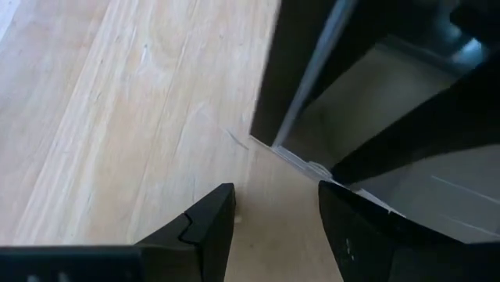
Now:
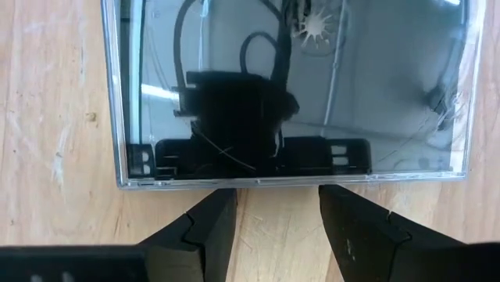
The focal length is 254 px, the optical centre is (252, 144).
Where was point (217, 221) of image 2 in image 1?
on the gripper
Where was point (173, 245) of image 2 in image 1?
on the gripper
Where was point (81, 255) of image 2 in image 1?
on the gripper
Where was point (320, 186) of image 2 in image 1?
on the gripper
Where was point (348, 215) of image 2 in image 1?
on the gripper
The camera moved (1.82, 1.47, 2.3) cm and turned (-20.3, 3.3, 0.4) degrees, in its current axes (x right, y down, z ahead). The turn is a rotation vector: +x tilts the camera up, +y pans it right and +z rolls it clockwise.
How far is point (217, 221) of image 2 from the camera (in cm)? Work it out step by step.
Same point in image 1: it moves with the camera, so can't triangulate
Depth: about 7.2 cm
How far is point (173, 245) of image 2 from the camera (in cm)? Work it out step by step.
Same point in image 1: it moves with the camera, so can't triangulate
Depth: about 5.7 cm
